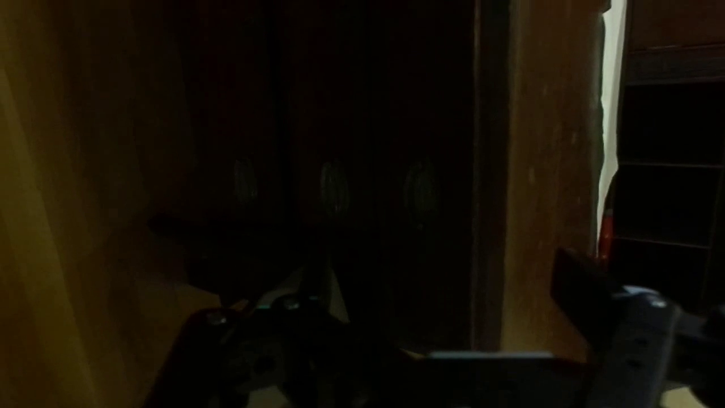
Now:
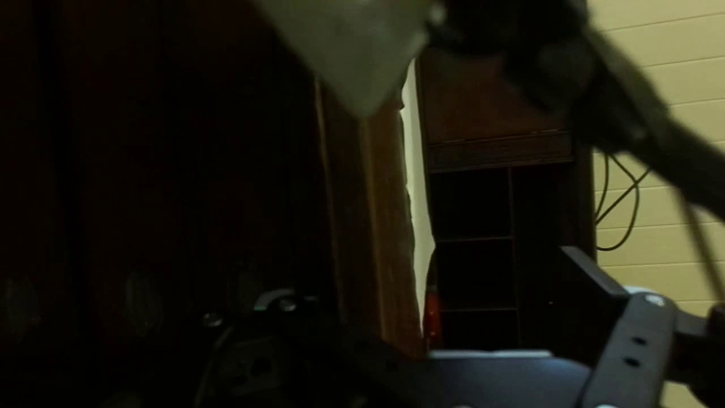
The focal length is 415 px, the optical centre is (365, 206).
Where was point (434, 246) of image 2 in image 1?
[616, 168]
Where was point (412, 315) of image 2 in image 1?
[588, 234]
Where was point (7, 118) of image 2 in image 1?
[234, 25]
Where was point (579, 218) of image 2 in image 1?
out of view
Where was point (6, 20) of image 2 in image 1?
out of view
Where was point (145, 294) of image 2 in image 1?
[335, 184]
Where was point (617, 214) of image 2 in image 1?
out of view
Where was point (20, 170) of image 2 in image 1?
[243, 71]
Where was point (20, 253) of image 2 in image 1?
[244, 141]
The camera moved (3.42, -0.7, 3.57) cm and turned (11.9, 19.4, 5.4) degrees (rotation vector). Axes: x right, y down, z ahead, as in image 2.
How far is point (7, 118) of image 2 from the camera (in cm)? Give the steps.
In image 1: (234, 25)
Lens distortion: small
Corrected for the turn = (234, 25) rotated by (-11.9, -19.4, -5.4) degrees = (54, 118)
Disparity in x = 54 - 7 = 47 px
Pixels from centre = 54 - 365 = -311 px
Depth = (focal length · move right - pixels from centre · move ahead) / disparity = (415 · 3.42 - (-311) · 3.57) / 47 = (1419.3 - (-1110.27)) / 47 = 2529.57 / 47 = 53.8 cm
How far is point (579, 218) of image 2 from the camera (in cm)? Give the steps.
In image 1: out of view, so can't triangulate
Depth ≈ 62.3 cm
